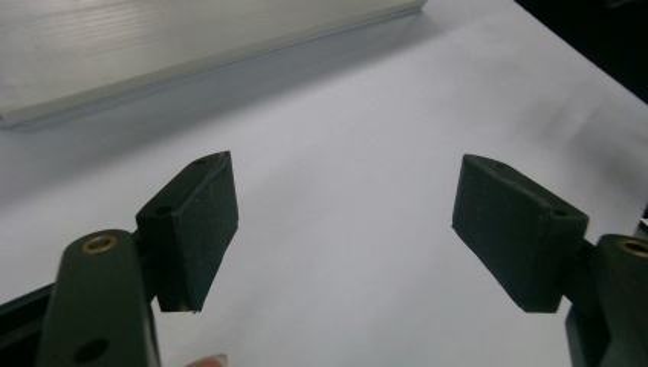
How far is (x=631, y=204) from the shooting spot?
322mm

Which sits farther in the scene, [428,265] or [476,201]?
[428,265]

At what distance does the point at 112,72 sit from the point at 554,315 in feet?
1.087

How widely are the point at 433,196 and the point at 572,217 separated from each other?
0.177 m

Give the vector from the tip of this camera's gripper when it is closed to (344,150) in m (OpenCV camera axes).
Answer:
(0.010, -0.020, 0.136)

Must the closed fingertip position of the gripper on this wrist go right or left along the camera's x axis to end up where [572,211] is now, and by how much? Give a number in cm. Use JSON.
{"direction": "right", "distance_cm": 5.2}

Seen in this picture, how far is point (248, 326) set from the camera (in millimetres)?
165

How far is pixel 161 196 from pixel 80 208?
0.410 feet

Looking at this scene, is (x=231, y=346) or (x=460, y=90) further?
(x=460, y=90)

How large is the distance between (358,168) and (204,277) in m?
0.169

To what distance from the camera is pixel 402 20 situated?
14.18 inches

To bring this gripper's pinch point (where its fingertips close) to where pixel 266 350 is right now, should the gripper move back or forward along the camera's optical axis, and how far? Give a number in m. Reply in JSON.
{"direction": "forward", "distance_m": 0.054}

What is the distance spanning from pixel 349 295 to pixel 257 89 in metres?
0.160

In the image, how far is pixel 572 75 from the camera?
1.404 ft

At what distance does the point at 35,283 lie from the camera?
147 mm

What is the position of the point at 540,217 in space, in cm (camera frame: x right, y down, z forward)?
(5.0, 0.8, 7.6)

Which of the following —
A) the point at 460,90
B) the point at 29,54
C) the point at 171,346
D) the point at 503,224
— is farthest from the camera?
the point at 460,90

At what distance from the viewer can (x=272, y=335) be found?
0.166m

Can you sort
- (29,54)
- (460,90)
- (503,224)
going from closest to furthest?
1. (503,224)
2. (29,54)
3. (460,90)

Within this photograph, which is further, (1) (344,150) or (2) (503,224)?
(1) (344,150)

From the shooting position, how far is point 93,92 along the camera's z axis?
0.635 ft

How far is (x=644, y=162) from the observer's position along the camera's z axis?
1.206 ft

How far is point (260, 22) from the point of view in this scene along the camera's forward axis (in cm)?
26.7

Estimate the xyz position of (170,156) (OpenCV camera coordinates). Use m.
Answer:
(-0.092, -0.016, 0.199)

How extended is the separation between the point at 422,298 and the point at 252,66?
0.206 meters

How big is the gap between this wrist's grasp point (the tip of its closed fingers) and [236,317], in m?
0.104

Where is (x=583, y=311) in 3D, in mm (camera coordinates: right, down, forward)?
(55, 27, 70)
